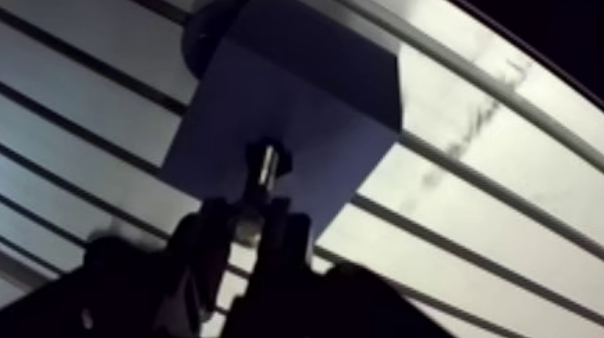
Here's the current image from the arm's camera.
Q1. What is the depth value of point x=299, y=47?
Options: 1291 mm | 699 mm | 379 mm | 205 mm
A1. 205 mm

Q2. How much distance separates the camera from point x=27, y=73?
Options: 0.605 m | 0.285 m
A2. 0.285 m

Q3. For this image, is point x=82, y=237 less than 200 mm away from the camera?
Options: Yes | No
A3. No

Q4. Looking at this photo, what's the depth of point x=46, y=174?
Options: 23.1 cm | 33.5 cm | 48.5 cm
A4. 33.5 cm

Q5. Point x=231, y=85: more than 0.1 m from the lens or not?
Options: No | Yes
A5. Yes

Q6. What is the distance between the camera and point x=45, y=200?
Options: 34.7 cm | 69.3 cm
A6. 34.7 cm

